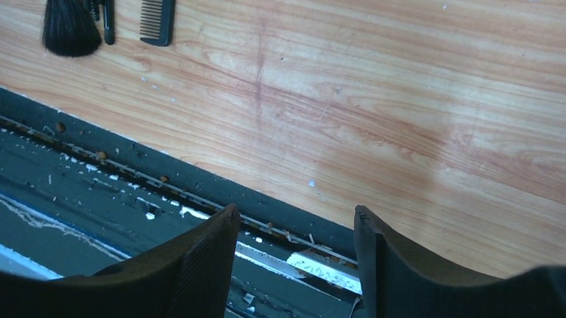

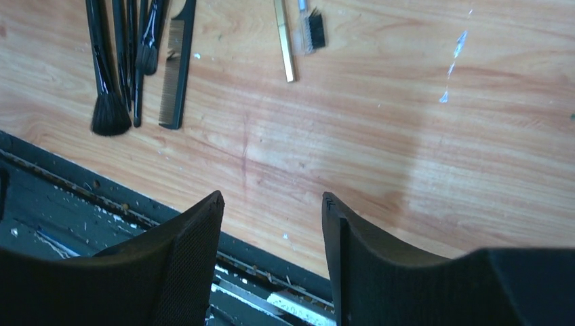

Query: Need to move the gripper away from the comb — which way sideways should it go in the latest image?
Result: right
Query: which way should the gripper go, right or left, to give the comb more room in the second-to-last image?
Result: right
